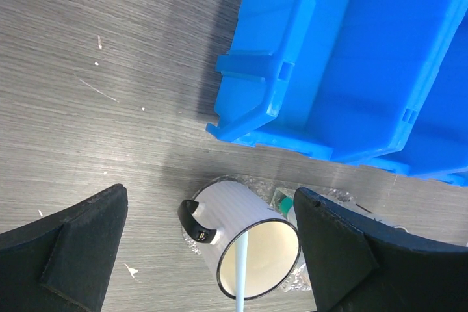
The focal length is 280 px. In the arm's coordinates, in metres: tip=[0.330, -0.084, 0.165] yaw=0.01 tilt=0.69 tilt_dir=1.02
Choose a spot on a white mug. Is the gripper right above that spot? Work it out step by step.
White mug: pixel (270, 253)
Spot straight below the gripper: (151, 134)
Error right in the image ~ 0.098 m
Error up in the image ~ -0.117 m
Image right, in the arm's axes = (cos(yaw), sin(yaw)) = (cos(0.01), sin(0.01)) = (1.000, 0.010)
Image up, in the arm's axes = (-sin(yaw), cos(yaw)) = (-0.010, 1.000)
Move = error right * image right + error up * image up = 0.098 * (1.000, 0.010) + (-0.117) * (-0.010, 1.000) = (0.099, -0.116) m
New position = tip + move = (0.330, -0.084) + (0.099, -0.116) = (0.429, -0.200) m
Length of the move = sqrt(0.099**2 + (-0.116)**2) = 0.153 m
Lined up (within 0.02 m)? 0.153 >= 0.02, so no
